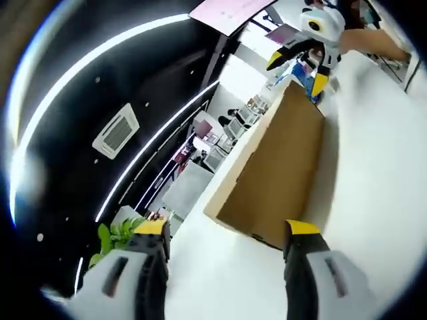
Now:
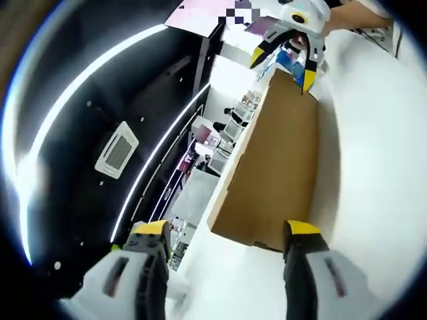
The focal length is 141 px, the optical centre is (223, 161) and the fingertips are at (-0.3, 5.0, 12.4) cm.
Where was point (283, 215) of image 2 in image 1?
[281, 212]
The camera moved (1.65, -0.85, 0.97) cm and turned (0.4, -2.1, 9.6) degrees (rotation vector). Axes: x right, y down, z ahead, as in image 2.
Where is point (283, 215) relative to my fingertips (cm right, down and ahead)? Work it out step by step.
In image 1: (281, 212)
Lens distortion: significant, but it mostly cancels in the depth
Corrected for the turn = (281, 212) rotated by (-0.4, 2.1, -9.6) degrees = (295, 203)
Disparity in x = 295 - 283 = 12 px
Pixels from centre = 295 - 223 = 72 px
Depth = (focal length * move right - pixels from centre * move ahead) / disparity = (141 * 1.65 - 72 * 0.97) / 12 = (232.65 - 69.84) / 12 = 162.81 / 12 = 13.6 cm
Right of the camera ~ 6.6 cm
Down from the camera ~ 5.9 cm
From the fingertips = (right, down, depth) - fingertips = (6.6, 5.9, 13.6) - (-0.3, 5.0, 12.4) = (6.9, 0.9, 1.2) cm
Between the fingers? no
